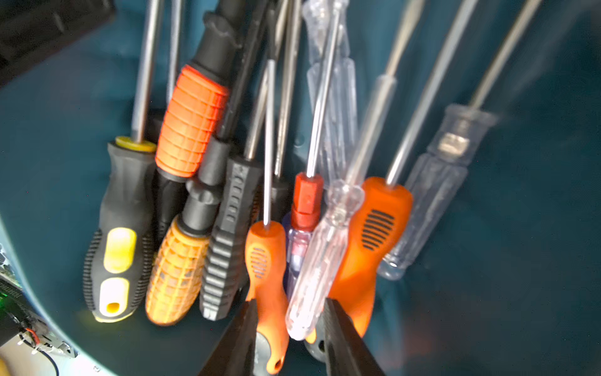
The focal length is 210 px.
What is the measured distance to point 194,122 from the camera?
0.252 ft

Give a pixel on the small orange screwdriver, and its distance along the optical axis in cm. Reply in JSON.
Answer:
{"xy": [264, 260], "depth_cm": 8.7}

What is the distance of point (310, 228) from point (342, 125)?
4.1 centimetres

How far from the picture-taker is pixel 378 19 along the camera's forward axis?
0.076 metres

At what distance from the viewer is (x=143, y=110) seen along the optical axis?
8.8cm

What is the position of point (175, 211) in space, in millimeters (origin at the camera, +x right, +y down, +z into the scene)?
(-55, 9, 99)

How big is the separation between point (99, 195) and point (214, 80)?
76 mm

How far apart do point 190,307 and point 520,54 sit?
17.7cm

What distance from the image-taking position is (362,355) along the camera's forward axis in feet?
0.211

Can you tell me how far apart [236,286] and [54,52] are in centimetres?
10.1

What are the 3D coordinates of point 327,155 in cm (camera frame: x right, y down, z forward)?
(1.4, -1.3, 8.6)

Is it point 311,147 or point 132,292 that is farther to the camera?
point 132,292

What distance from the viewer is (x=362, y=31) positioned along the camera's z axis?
7.6 centimetres

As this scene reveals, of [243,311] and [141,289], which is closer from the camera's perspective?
[243,311]

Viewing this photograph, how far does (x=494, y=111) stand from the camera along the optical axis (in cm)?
7.8

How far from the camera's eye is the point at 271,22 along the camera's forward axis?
0.074 metres

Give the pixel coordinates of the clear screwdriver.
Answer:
(318, 260)

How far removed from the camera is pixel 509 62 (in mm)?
72
